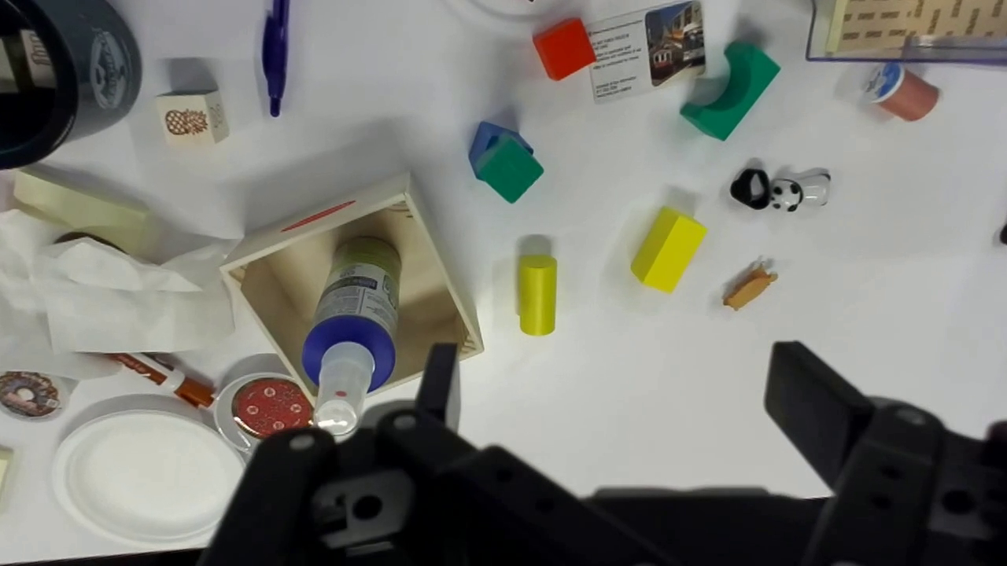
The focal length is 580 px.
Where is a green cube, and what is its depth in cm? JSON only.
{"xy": [508, 167], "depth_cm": 34.0}
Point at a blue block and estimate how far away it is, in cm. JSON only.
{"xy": [488, 134], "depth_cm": 37.3}
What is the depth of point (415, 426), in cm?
11.4
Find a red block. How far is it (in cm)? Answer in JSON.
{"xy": [564, 48], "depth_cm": 37.3}
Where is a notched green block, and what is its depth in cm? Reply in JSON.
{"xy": [714, 116], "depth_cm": 40.8}
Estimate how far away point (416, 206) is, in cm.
37.4
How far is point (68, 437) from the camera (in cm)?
46.5
